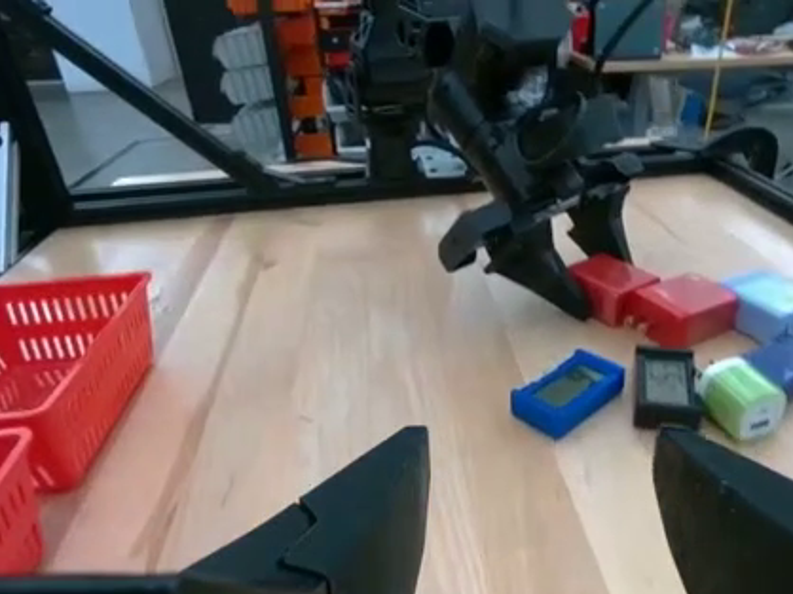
If this picture were projected onto a translucent screen, which side would the red block at pixel (682, 306) be on for someone watching from behind it: right or left? left
If x were measured leftward from the right edge, which of the blue block at pixel (784, 312) and the image centre would have the higher x, the centre or the object? the centre
Using clock directions with 12 straight ahead, is the red block at pixel (682, 306) nearer 9 o'clock or 3 o'clock for someone behind the camera facing the same way? 3 o'clock
With the camera turning leftward, would whatever is at the centre of the current view leave the shot later or earlier than the blue block at pixel (784, 312)? later
